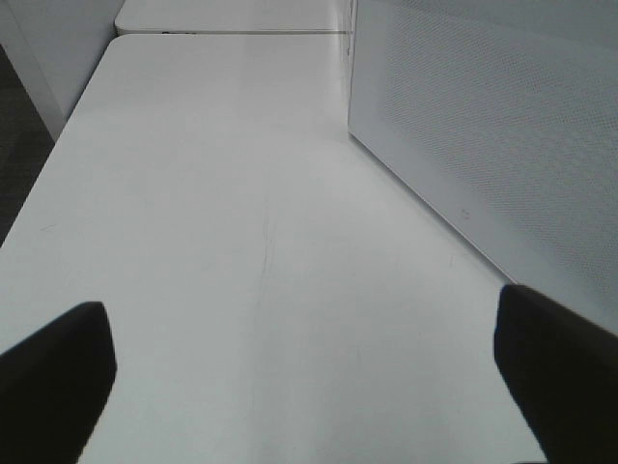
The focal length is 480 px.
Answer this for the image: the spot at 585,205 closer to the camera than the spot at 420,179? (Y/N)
Y
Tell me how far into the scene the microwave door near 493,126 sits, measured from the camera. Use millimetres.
370
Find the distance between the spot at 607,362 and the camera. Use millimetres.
82
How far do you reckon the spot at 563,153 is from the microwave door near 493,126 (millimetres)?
60
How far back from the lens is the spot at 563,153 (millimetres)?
325
